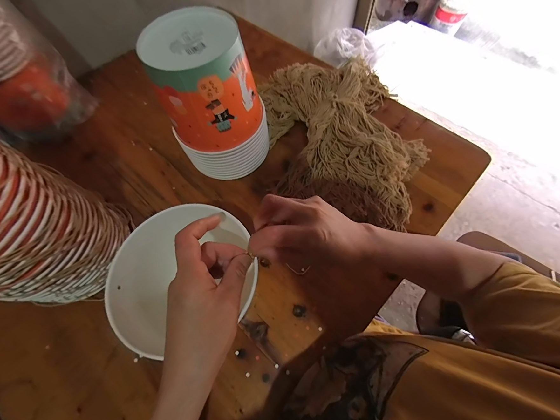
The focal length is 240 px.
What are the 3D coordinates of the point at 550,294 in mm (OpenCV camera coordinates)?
(258, 81, 224)

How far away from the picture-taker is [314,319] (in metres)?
0.358

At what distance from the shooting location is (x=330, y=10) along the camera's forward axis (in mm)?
1104

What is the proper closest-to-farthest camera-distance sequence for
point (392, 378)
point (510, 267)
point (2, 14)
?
point (392, 378)
point (510, 267)
point (2, 14)

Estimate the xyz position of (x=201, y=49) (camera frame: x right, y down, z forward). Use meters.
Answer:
(-0.100, -0.206, 0.302)

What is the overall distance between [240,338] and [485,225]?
4.318 ft

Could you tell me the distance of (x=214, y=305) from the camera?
19.0cm

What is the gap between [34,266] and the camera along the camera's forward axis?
271mm

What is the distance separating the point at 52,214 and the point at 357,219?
0.417 metres

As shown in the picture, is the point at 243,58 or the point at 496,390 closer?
the point at 496,390

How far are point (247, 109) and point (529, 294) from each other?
1.318 feet

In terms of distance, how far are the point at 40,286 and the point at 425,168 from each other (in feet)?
2.050

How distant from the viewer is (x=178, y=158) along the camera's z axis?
488 millimetres

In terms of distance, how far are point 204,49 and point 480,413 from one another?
44.4 cm

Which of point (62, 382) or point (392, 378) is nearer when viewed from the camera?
point (392, 378)

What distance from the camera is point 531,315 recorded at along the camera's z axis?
22.4 cm

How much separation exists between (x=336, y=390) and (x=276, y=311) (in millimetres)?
138

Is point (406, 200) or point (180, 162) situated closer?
point (406, 200)

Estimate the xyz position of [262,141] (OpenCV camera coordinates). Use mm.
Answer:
(-34, -130, 445)

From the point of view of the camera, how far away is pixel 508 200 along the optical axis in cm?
115.2

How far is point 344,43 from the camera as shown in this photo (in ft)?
3.336

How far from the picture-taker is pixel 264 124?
43.4 cm

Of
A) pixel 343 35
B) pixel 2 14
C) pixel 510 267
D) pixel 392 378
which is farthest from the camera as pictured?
pixel 343 35
